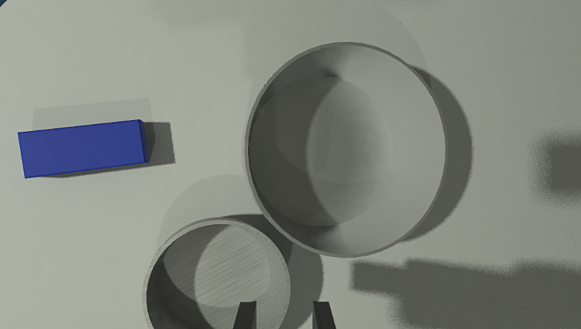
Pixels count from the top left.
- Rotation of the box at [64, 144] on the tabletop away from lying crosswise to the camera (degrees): 8
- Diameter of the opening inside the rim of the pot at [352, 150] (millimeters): 99
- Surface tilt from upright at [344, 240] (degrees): 8
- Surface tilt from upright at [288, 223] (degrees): 15
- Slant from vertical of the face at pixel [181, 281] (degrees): 90
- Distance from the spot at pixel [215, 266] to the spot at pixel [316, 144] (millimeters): 88
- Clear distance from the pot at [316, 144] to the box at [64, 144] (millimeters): 46
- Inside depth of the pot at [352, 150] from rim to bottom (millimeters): 44
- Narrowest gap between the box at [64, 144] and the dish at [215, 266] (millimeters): 37
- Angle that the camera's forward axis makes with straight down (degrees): 13
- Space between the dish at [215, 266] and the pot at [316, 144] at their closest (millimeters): 6
